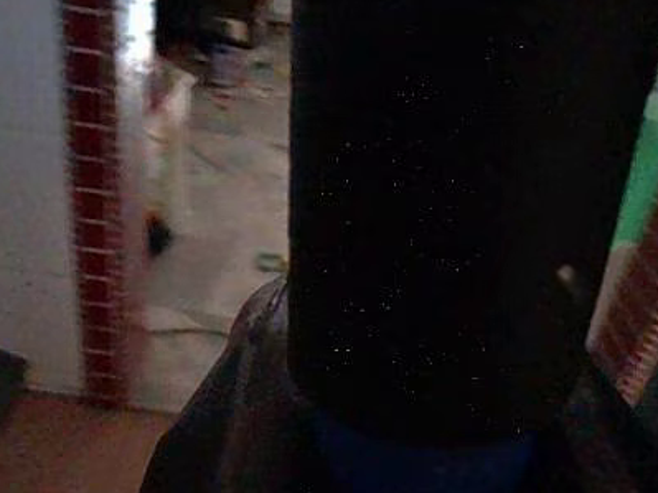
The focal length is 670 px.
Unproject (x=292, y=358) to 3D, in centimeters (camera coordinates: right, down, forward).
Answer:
(-0.4, 1.1, 6.4)

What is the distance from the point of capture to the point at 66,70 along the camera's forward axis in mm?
836

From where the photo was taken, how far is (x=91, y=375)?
1066 mm

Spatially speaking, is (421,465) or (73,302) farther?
(73,302)

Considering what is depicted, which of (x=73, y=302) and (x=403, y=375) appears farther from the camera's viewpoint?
(x=73, y=302)

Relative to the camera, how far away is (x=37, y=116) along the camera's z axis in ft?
2.85

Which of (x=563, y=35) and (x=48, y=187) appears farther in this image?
(x=48, y=187)

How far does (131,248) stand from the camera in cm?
101.9

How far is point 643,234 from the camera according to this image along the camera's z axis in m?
1.12

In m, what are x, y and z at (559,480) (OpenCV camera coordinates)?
(0.021, 0.021, 0.061)

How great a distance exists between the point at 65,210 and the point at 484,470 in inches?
37.54

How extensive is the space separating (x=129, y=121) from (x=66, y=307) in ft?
1.01

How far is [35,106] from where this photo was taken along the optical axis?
863 millimetres

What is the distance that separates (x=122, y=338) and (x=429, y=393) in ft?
3.44

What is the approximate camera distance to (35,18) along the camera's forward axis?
2.657 feet

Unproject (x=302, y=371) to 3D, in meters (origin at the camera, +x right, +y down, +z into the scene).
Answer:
(-0.003, 0.012, 0.063)

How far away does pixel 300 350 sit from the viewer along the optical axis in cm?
6.2

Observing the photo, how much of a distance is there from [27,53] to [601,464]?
90.7 centimetres

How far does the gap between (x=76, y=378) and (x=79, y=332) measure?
0.10 m

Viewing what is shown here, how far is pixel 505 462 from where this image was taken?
0.06 meters

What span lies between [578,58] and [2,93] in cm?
93.2
